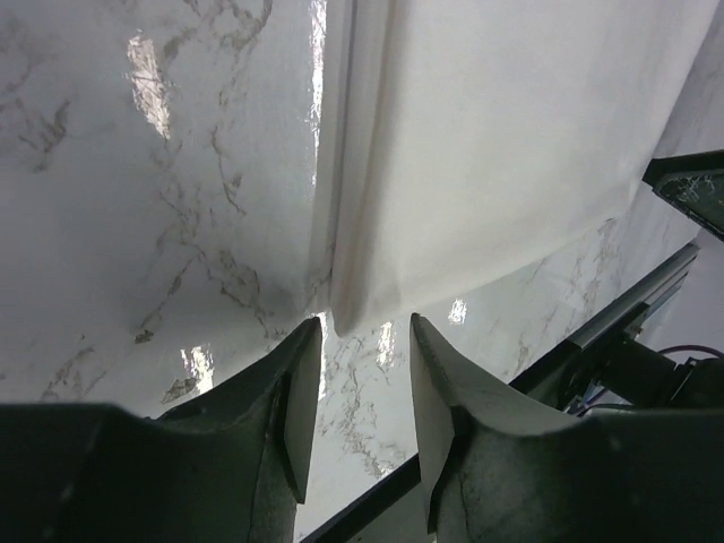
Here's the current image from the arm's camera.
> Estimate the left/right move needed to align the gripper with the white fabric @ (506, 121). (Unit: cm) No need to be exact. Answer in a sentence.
The left-right offset of the white fabric with respect to the end effector is 5 cm right.
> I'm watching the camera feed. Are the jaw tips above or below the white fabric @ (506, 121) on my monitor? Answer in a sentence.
The jaw tips appear below the white fabric @ (506, 121) in the photo.
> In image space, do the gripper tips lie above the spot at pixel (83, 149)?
No.
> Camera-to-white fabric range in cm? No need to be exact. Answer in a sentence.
The image puts the white fabric at a depth of 16 cm.
